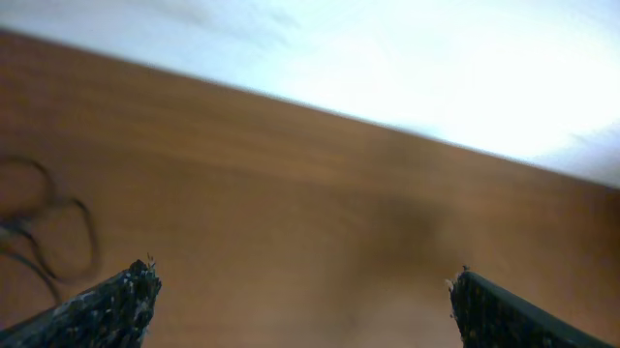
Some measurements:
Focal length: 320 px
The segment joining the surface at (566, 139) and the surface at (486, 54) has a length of 37 cm.
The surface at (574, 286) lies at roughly 69 cm from the camera.
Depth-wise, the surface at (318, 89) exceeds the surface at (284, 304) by 10 cm.
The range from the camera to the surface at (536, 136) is 66 cm.
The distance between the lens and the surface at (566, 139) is 67 cm.
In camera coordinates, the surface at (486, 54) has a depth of 46 cm.
